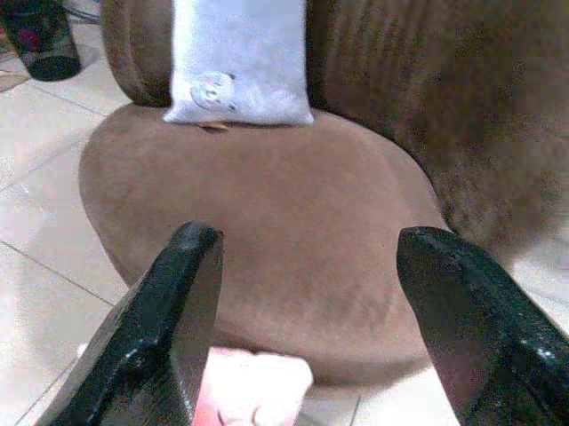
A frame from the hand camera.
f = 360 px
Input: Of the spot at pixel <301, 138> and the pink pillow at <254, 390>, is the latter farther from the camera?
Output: Nope
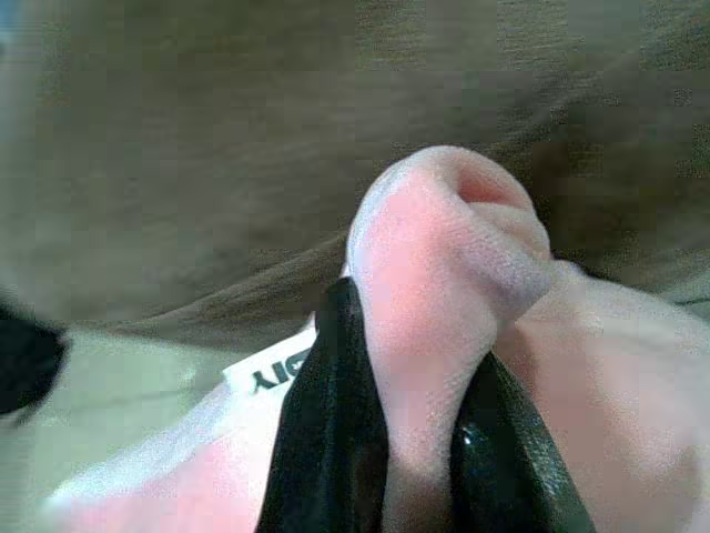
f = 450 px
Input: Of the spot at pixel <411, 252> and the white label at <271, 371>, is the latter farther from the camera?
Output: Yep
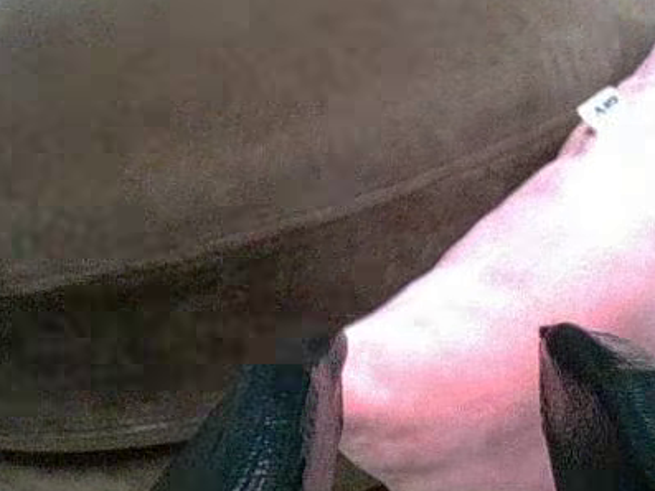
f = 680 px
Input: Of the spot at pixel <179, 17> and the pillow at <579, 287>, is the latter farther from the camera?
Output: Nope
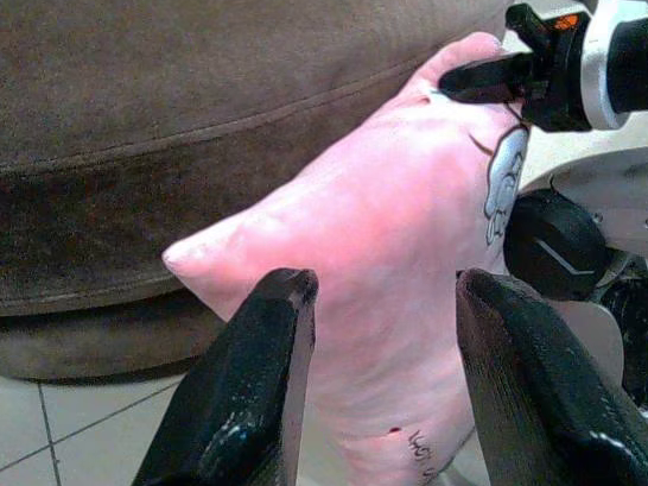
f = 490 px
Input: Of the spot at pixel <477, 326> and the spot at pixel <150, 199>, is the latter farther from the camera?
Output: Yep
